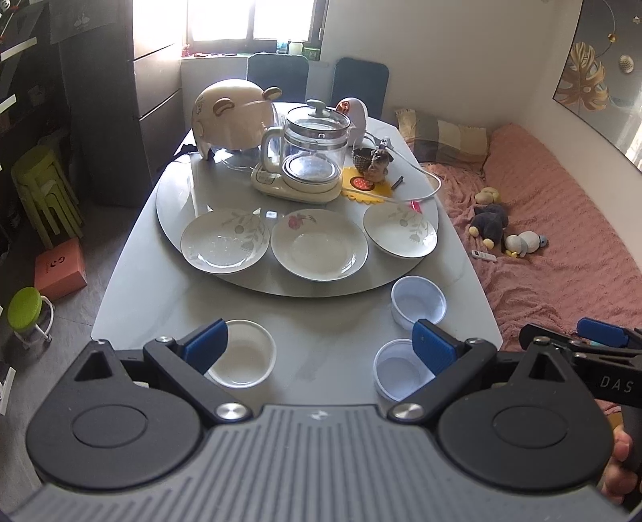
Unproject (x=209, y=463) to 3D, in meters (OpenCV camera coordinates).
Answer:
(-0.020, 0.038, 0.043)

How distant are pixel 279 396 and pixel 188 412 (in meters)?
0.448

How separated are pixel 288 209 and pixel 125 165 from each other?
1351mm

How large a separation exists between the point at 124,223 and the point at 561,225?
2.592m

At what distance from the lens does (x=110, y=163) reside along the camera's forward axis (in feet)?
4.726

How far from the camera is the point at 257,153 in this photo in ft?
2.979

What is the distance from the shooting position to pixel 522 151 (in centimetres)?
163.6

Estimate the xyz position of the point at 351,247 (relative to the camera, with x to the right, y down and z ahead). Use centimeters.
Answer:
(6.4, -1.6, 65.5)

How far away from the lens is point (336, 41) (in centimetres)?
155.4

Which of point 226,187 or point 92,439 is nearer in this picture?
point 92,439

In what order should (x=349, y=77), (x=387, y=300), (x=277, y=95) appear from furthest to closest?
(x=349, y=77), (x=277, y=95), (x=387, y=300)

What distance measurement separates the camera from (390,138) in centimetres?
116.6

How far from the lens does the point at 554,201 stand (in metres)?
1.353

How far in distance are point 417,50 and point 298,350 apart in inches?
76.04

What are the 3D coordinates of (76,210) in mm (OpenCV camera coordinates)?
(-1405, -258, 1312)

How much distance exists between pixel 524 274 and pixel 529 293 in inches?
5.00

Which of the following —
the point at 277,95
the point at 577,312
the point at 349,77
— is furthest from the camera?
the point at 349,77

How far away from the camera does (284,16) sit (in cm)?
148.8

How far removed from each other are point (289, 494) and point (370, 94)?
6.741 ft

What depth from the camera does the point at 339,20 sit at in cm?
144.9

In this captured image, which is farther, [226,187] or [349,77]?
[349,77]

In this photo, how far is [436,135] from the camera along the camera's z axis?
1820mm

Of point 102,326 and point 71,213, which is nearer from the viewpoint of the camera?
point 102,326
